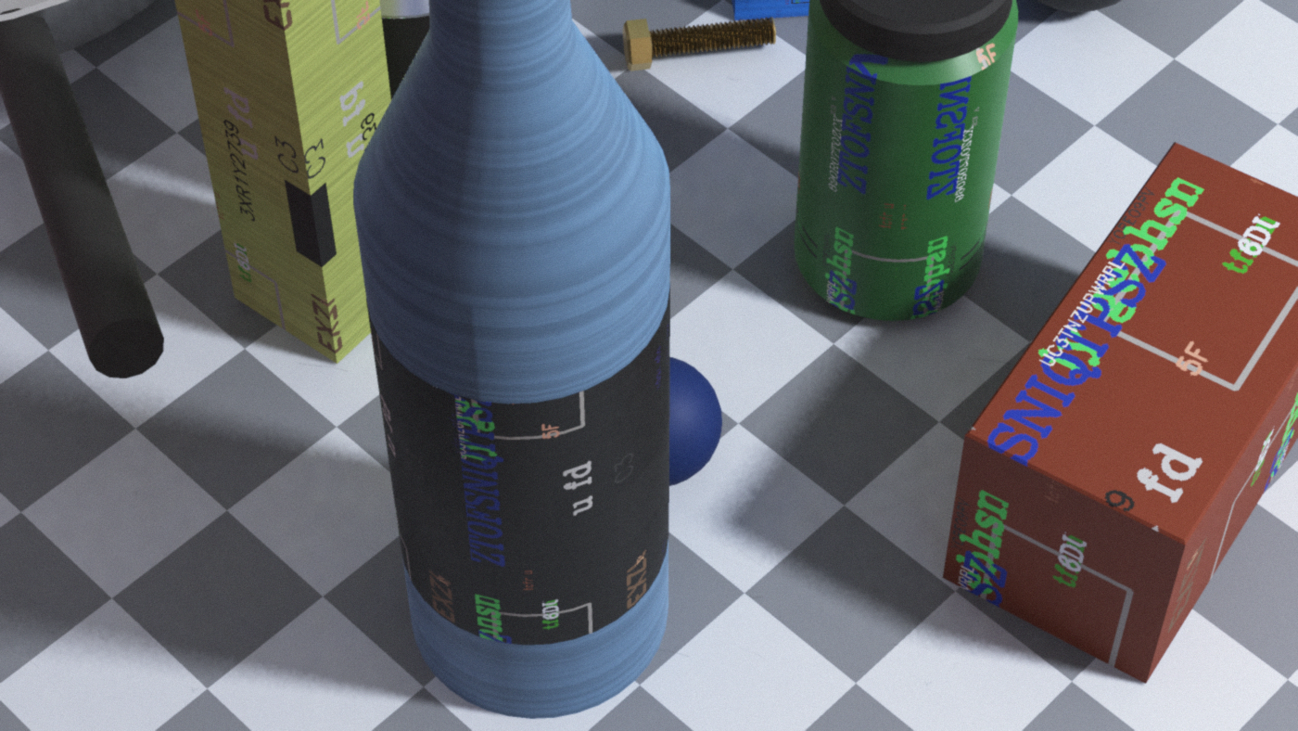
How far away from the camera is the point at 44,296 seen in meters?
0.846

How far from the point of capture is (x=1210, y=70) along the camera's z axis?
90.7 cm

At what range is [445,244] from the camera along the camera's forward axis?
0.598m

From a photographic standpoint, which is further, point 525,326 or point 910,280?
point 910,280

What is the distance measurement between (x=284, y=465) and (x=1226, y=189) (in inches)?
11.68

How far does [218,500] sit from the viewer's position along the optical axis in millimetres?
797

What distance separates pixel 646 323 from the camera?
2.083 feet

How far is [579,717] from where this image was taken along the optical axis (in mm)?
750

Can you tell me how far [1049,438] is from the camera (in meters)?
0.719

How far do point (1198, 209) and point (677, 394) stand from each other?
6.42 inches

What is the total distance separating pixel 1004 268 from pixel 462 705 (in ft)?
0.773

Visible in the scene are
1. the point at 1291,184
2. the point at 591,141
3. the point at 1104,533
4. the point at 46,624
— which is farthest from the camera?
the point at 1291,184

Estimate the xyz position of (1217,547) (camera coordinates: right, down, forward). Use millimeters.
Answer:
(165, 53, 759)

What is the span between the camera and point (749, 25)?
35.62 inches

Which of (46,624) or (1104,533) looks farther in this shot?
(46,624)

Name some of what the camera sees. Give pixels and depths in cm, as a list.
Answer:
- box [1139, 419]: 72.3 cm

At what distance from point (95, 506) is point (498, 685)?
5.75 inches

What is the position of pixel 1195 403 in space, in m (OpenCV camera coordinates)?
(0.152, 0.011, 0.727)
